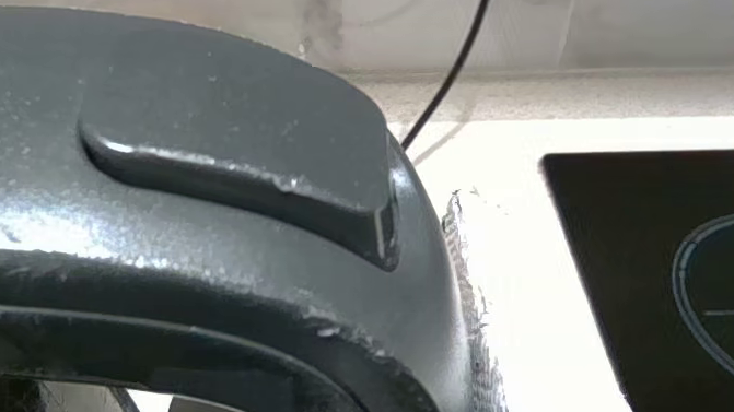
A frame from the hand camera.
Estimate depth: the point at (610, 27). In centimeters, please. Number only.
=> 64.3
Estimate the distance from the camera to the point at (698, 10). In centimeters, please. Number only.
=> 63.9
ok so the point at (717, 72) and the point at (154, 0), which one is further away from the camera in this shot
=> point at (717, 72)
